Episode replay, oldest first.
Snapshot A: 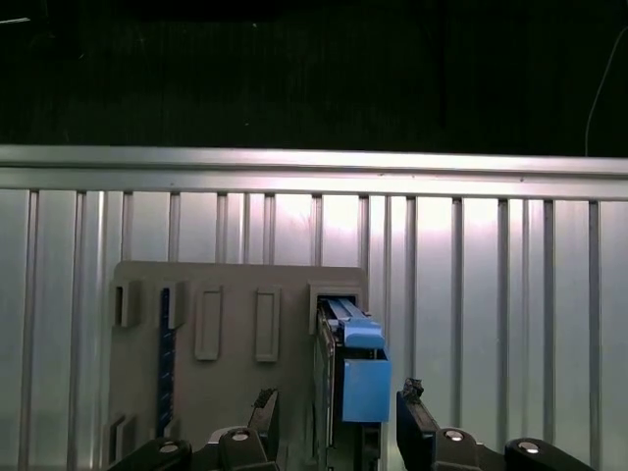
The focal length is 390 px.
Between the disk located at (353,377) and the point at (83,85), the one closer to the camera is the disk located at (353,377).
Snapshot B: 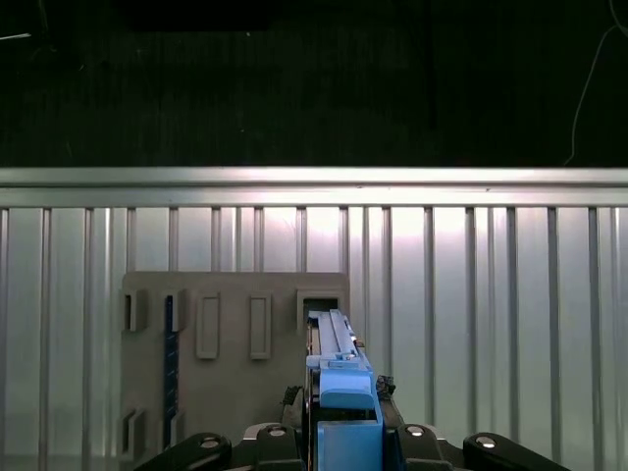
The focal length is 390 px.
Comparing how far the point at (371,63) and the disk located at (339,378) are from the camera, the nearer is the disk located at (339,378).
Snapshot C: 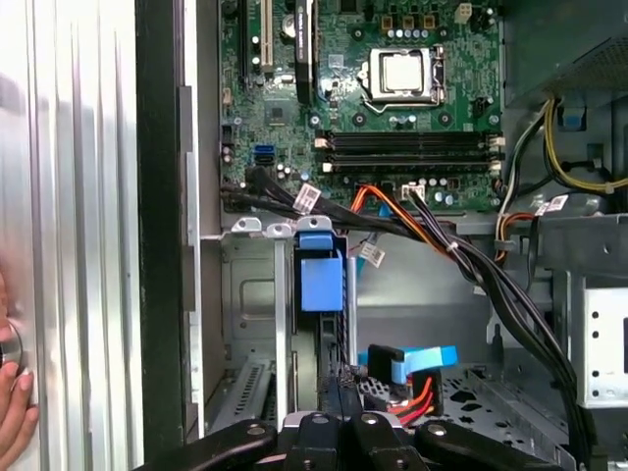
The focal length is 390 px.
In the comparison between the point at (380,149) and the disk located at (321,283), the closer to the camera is the disk located at (321,283).
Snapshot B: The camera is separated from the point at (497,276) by 361 mm.
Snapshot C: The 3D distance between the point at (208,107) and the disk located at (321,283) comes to 181 mm.
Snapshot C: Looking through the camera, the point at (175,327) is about 180 mm away.
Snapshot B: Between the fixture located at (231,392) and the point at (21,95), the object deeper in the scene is the point at (21,95).
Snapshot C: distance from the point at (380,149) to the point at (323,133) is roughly 52 mm
